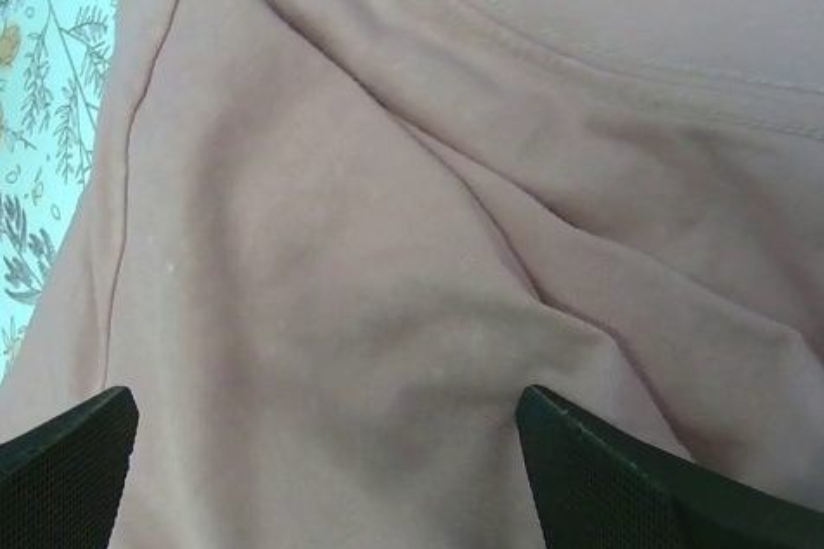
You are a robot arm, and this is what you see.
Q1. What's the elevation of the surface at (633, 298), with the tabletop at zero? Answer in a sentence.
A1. The surface at (633, 298) is 0.0 cm above the tabletop.

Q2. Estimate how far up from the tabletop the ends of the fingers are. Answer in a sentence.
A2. The tool tip's height over the tabletop is 3.0 cm.

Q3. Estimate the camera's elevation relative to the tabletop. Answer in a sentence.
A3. The lens's height over the tabletop is 15.0 cm.

